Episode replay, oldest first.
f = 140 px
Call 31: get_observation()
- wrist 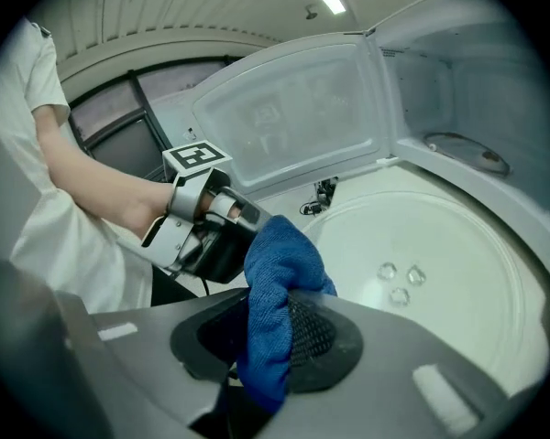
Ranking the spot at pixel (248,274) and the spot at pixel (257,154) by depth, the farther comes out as the spot at pixel (257,154).
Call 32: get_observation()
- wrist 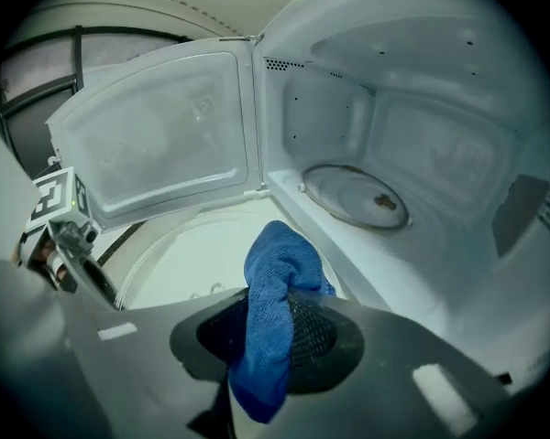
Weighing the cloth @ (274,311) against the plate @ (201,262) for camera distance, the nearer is the cloth.
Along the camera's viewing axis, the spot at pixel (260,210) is 238 millimeters out.
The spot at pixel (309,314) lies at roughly 69 millimeters from the camera.
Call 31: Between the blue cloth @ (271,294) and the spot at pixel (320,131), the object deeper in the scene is the spot at pixel (320,131).
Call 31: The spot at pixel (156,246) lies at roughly 106 millimeters from the camera.
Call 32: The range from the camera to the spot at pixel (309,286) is 100 millimeters.
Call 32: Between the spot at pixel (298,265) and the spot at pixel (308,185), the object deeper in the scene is the spot at pixel (308,185).
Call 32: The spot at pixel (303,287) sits 99 millimeters from the camera.
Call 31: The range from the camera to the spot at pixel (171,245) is 111 millimeters.
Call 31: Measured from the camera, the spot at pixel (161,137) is 1248 millimeters away.
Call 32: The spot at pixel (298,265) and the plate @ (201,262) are 129 millimeters apart.
